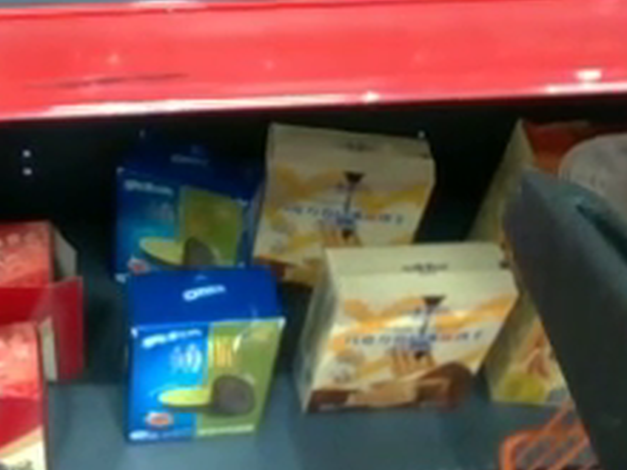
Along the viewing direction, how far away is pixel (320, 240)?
68.5 centimeters

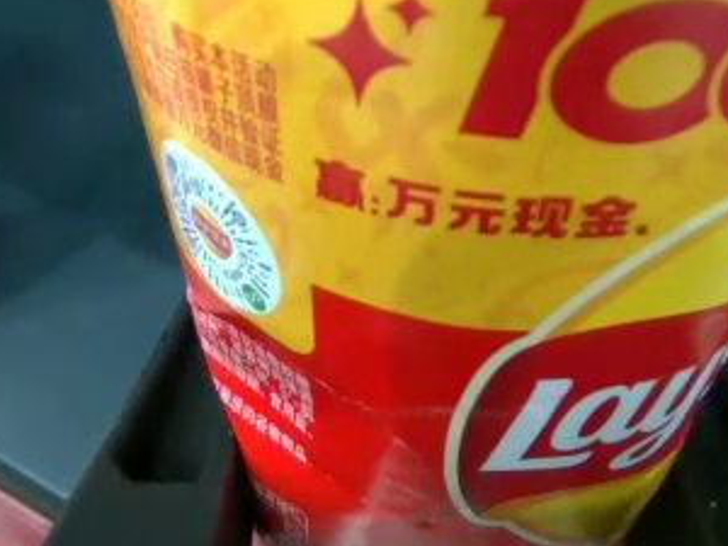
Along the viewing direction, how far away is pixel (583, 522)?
8.1 centimeters

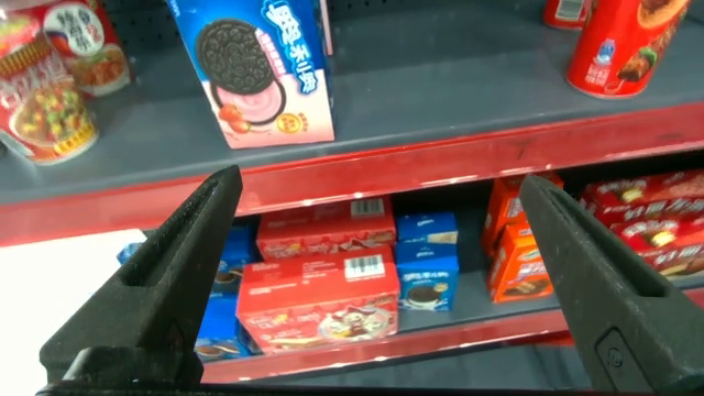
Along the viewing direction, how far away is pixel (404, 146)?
31.8 centimeters

